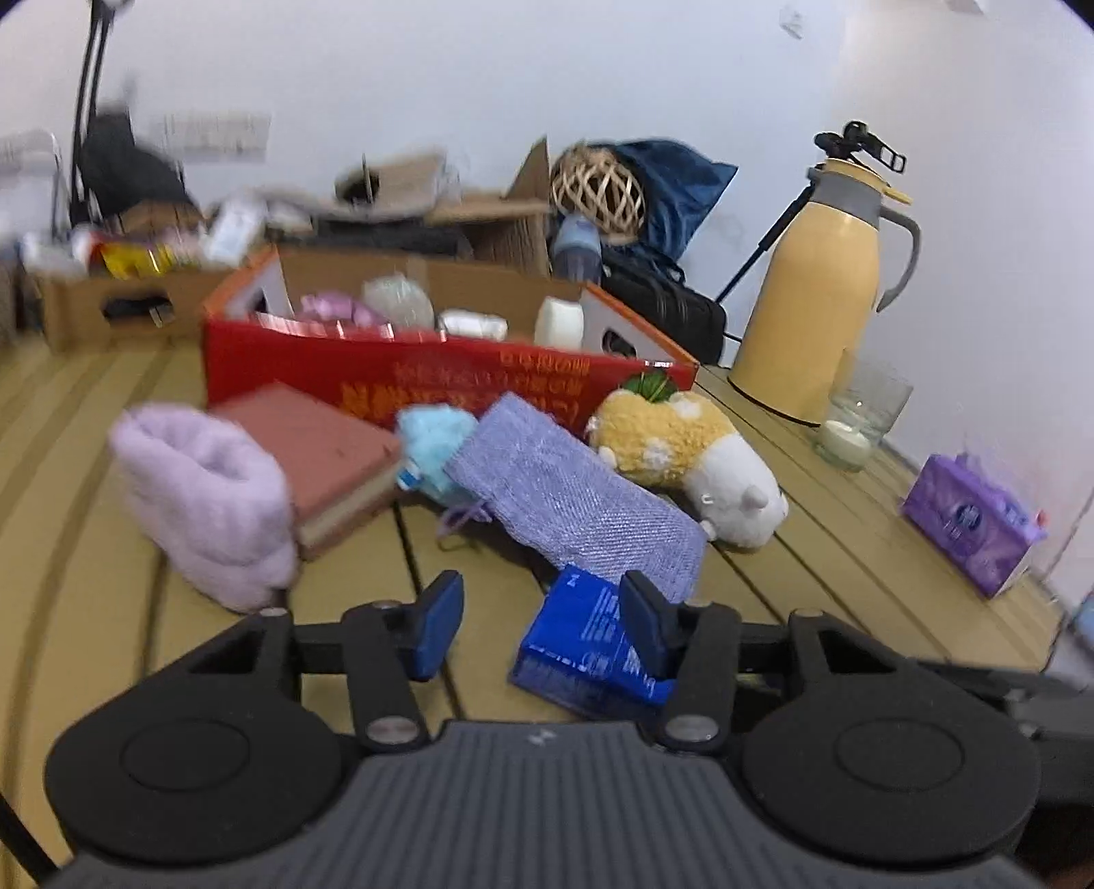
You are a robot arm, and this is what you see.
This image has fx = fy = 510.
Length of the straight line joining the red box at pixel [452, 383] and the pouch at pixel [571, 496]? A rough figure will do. around 11 cm
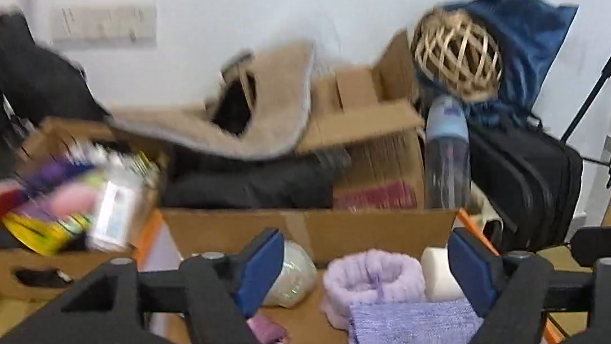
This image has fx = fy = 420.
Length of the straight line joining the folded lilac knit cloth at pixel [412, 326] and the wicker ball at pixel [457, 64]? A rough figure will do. around 63 cm
